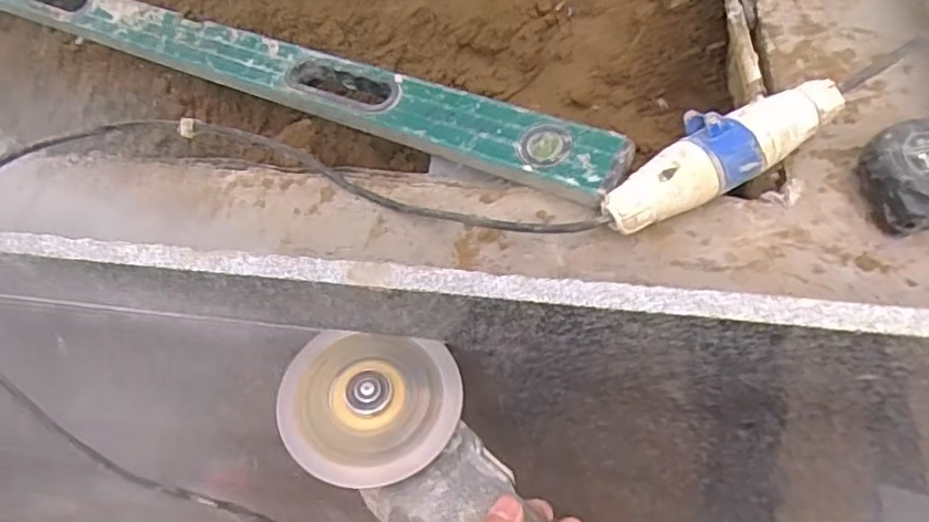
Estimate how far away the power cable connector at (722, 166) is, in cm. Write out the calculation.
Endpoints: (600, 206), (838, 86)
Real span ≈ 19.9 cm
Span in the image = √((838 − 600)² + (206 − 86)²) = 267 px
Focal length ≈ 670 px
Distance = focal length × real span / span in the image = 670 × 19.9 / 267 = 49.9 cm
